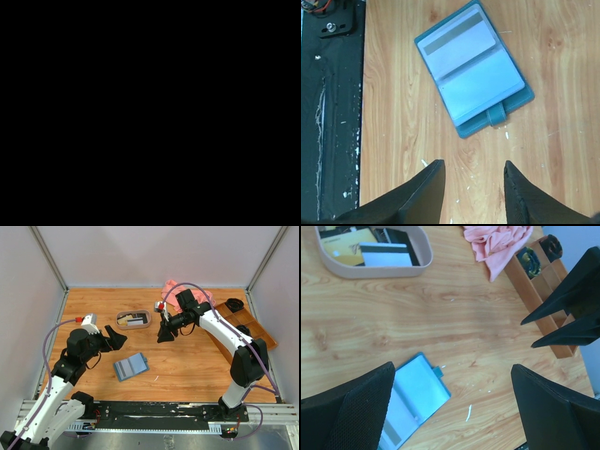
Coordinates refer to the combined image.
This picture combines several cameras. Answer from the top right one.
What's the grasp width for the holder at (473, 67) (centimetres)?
9.9 centimetres
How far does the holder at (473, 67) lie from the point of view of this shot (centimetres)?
33.5 centimetres
